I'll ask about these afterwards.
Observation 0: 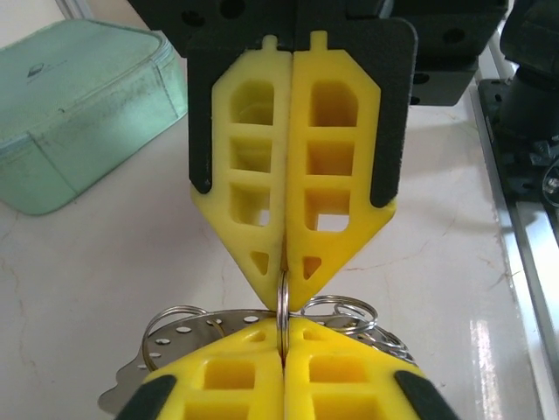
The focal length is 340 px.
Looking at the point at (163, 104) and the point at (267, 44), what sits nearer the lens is the point at (267, 44).
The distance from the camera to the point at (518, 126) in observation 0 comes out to 13.2 inches.
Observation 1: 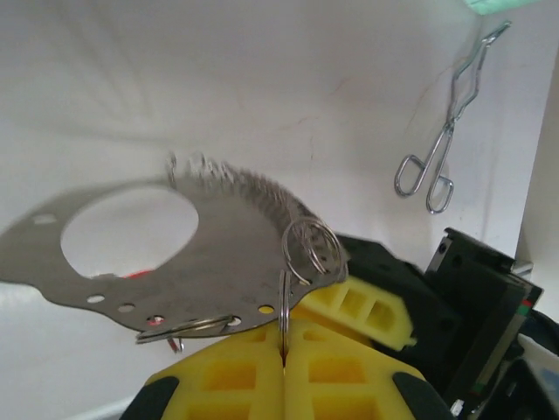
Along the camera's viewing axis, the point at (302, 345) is 3.0 inches out.
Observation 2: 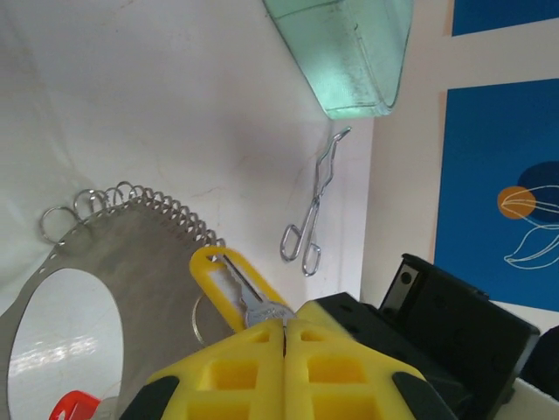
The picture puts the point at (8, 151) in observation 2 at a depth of 7.1 inches.
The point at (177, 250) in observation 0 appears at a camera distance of 12.4 inches.
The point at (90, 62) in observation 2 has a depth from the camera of 8.5 inches.
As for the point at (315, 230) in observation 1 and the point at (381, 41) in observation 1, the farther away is the point at (381, 41) in observation 1.
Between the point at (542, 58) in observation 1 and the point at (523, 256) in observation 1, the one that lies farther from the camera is the point at (523, 256) in observation 1.
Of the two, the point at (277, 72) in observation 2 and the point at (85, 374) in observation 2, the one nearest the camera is the point at (85, 374) in observation 2.
